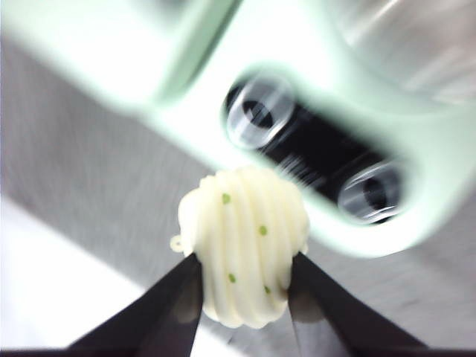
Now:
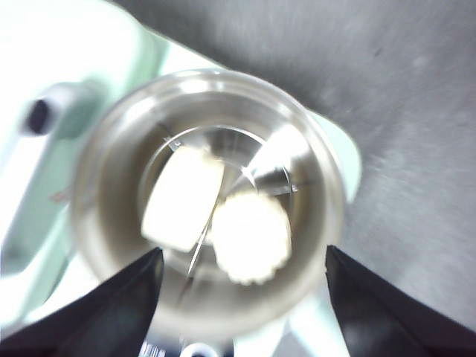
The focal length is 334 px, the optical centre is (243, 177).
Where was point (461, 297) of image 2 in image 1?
out of view
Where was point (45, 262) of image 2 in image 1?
[201, 25]
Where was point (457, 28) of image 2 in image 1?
out of view
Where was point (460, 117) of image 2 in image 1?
out of view
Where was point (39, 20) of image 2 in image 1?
out of view
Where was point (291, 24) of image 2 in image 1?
out of view
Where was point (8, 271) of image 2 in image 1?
[162, 16]
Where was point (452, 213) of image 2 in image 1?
out of view
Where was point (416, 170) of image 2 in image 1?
out of view
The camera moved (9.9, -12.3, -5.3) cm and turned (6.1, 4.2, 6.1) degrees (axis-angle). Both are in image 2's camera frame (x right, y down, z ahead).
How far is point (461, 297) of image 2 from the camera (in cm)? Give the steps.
Match in image 1: out of view, so can't triangulate
Estimated depth: about 31.8 cm
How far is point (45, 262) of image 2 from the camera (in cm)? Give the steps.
Match in image 1: (201, 25)
Lens distortion: small
With the camera's turn undone = (201, 25) rotated by (-6.1, -4.2, -6.1) degrees = (164, 71)
Disparity in y = 71 - 262 = -191 px
Pixels from centre = 71 - 177 = -106 px
Depth = (focal length * move down - pixels from centre * move ahead) / disparity = (334 * (-12.3) - (-106) * (-5.3)) / (-191) = (-4108.2 - 561.8) / (-191) = -4670 / (-191) = 24.5 cm
